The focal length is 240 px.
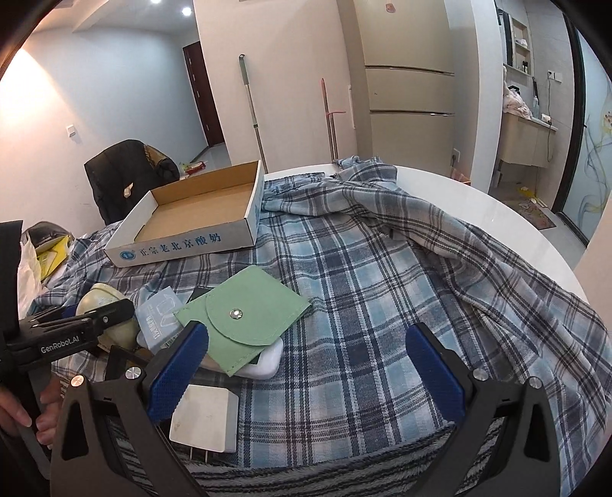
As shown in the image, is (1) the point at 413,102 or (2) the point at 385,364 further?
(1) the point at 413,102

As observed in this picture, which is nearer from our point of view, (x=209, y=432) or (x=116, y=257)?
(x=209, y=432)

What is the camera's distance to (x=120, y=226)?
0.973 feet

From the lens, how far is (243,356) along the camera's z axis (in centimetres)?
14.9

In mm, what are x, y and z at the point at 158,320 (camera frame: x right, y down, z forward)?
(-121, 54, 163)

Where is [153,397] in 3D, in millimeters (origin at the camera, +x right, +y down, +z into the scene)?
(-51, 48, 56)

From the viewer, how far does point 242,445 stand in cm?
12.1

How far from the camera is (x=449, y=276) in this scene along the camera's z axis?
194 millimetres

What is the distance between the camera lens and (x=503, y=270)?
154mm

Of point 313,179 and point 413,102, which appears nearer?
point 313,179

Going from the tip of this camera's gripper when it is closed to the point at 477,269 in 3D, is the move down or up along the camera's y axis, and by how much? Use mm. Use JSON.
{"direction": "up", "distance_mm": 24}

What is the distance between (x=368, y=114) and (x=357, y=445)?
130.1 centimetres

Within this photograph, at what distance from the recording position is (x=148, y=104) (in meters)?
2.024

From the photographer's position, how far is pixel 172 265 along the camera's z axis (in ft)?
0.907

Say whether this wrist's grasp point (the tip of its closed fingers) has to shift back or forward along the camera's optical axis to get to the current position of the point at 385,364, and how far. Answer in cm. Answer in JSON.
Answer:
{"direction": "forward", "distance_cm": 2.7}

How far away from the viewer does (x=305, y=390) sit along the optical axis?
150 mm

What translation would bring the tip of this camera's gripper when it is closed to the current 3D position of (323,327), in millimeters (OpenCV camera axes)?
(14, 22, 56)

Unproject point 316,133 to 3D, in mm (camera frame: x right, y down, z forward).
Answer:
(83, -859, 1494)

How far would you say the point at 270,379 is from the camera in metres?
0.160

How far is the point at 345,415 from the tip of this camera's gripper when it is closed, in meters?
0.077

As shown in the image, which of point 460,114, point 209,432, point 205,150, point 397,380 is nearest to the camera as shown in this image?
point 209,432

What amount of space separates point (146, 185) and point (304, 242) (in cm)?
141.5

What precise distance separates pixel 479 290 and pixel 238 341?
0.670 ft

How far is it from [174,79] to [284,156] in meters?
2.939

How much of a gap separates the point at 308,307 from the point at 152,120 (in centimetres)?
327.4

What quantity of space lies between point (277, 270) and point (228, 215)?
0.144 meters

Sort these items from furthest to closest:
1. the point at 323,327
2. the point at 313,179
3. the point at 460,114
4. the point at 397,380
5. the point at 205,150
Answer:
the point at 205,150 > the point at 460,114 > the point at 313,179 > the point at 323,327 > the point at 397,380
